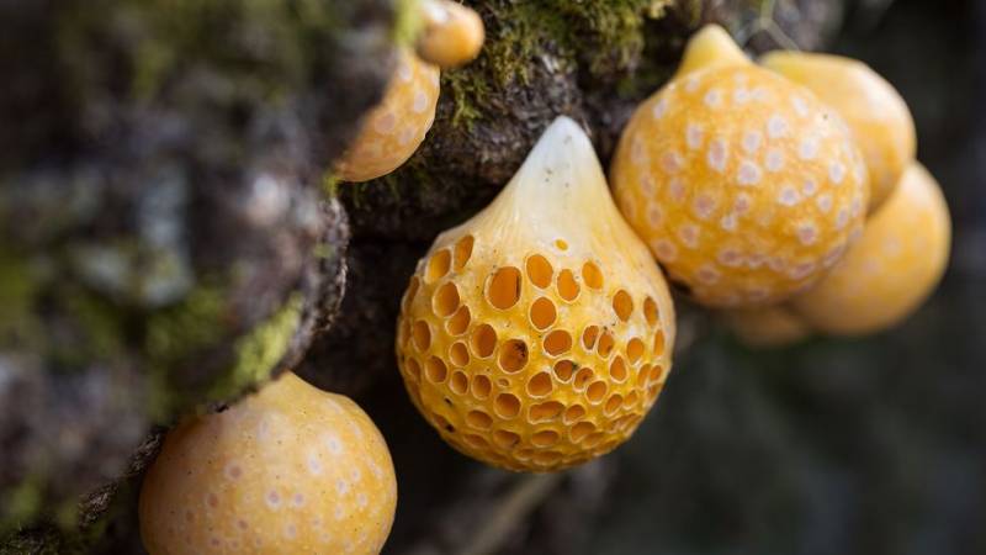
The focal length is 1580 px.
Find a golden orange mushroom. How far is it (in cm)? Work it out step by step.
Location: (537, 320)
Edge pixels: (505, 468), (577, 125)
Apparent size = √((577 − 505)² + (468 − 125)²) = 350 px
Actual size ≈ 3.1 cm
Depth = focal length × actual size / apparent size = 1580 × 3.1 / 350 = 14.0 cm
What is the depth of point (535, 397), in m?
0.137
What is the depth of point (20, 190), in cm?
10.3
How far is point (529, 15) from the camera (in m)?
0.151
